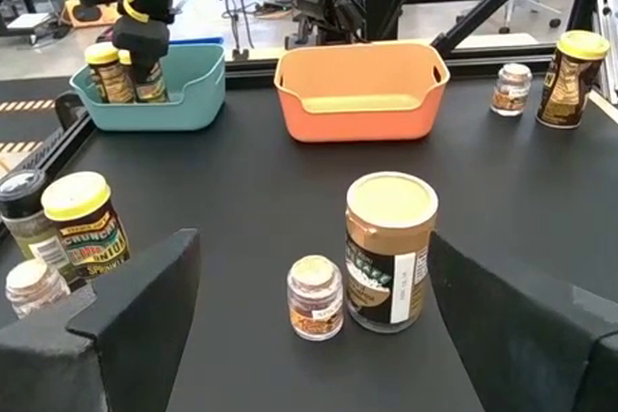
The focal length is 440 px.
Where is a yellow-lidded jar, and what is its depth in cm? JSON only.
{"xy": [76, 196], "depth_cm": 33.6}
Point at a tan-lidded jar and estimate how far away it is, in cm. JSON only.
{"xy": [391, 211], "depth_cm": 28.2}
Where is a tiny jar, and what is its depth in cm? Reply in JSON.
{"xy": [316, 292], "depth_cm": 30.9}
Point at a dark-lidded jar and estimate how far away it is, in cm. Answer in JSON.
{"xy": [16, 193], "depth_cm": 35.0}
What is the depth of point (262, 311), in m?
0.365
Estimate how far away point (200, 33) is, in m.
3.299
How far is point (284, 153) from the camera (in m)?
0.554
